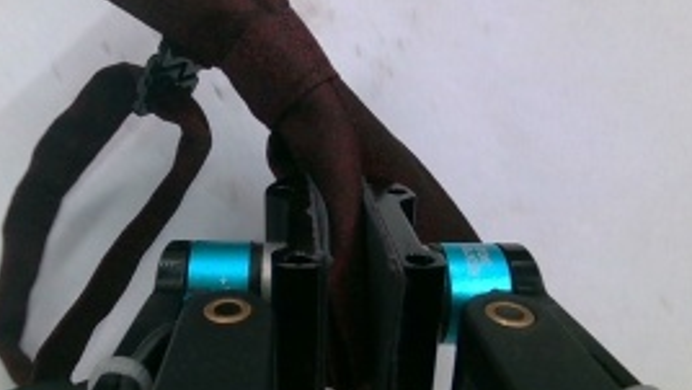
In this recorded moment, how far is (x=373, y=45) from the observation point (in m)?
0.181

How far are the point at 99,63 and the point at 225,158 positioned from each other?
2.03 inches

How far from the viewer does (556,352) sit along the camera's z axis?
2.58 inches

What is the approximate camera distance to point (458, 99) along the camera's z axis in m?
0.177

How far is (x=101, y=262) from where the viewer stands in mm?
140

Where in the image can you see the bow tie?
[274,42]

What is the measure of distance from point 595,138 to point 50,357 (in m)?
0.162

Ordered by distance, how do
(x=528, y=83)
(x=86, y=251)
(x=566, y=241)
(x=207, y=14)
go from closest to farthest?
1. (x=207, y=14)
2. (x=86, y=251)
3. (x=566, y=241)
4. (x=528, y=83)

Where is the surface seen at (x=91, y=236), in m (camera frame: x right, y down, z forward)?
(-0.068, 0.011, 0.142)

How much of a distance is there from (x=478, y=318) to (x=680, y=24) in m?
0.179

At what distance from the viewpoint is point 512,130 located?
17.5 centimetres

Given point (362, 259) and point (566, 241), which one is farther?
point (566, 241)

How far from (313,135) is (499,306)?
0.118 ft

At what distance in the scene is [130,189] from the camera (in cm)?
14.9

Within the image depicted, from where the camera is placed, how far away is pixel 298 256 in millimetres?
80

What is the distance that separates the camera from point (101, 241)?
142 mm

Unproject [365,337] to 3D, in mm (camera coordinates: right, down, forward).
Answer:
(3, 23, 92)

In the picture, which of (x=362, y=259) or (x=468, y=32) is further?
(x=468, y=32)
